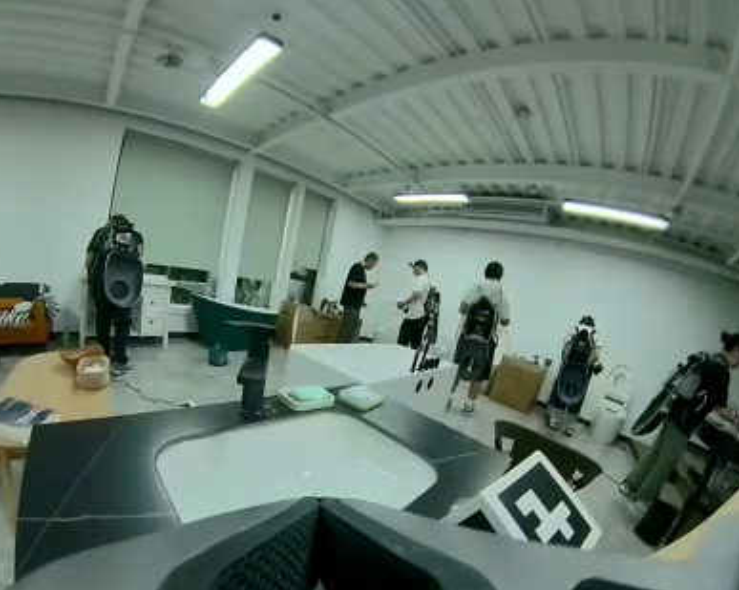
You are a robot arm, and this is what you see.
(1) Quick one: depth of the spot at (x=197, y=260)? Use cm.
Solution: The camera is 349.2 centimeters from the spot at (x=197, y=260).
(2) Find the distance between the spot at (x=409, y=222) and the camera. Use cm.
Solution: It's 507.5 centimeters away.
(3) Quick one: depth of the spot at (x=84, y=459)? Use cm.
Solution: Roughly 22.2 centimeters from the viewpoint.
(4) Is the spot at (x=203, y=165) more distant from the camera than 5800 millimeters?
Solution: No.
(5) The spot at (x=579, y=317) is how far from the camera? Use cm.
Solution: Its depth is about 382.4 centimeters.
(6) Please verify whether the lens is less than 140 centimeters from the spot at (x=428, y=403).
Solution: No.
